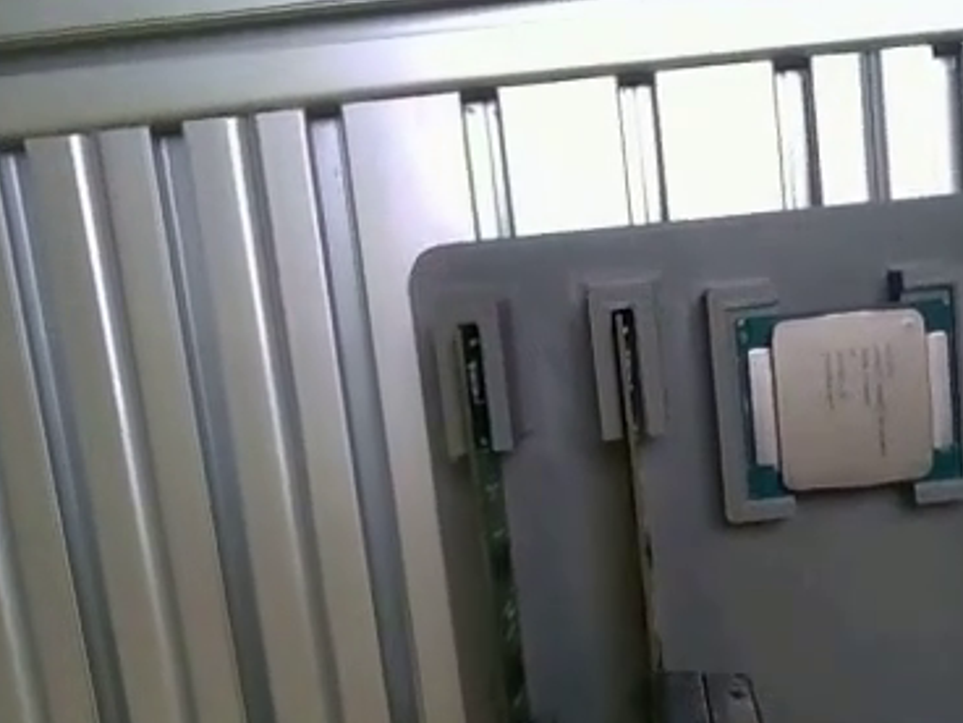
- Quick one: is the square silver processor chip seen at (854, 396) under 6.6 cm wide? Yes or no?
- yes
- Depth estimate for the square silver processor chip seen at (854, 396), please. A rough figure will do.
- 25 cm
